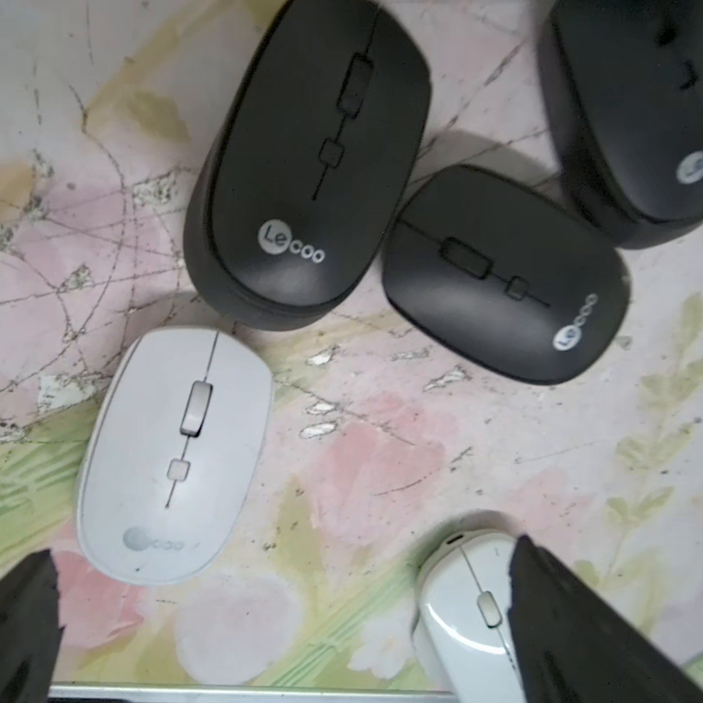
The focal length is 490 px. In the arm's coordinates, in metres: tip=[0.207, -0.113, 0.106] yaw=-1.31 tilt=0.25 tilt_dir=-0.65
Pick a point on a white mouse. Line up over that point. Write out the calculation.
White mouse: at (177, 457)
Where the gripper would land: (242, 385)
Gap right in the image ≈ -0.023 m
Gap up in the image ≈ -0.019 m
Image right, in the arm's axes = (cos(yaw), sin(yaw)) = (cos(-1.31), sin(-1.31)) = (0.258, -0.966)
Image up, in the arm's axes = (-sin(yaw), cos(yaw)) = (0.966, 0.258)
Move = gap right · image right + gap up · image up = -0.023 · (0.258, -0.966) + (-0.019) · (0.966, 0.258) = (-0.024, 0.017) m
Goal = tip + move = (0.207, -0.113) + (-0.024, 0.017) = (0.183, -0.096) m
Distance to move = √((-0.024)² + 0.017²) = 0.029 m
Lined up before moving (within 0.02 m)? 0.029 ≥ 0.02, so no
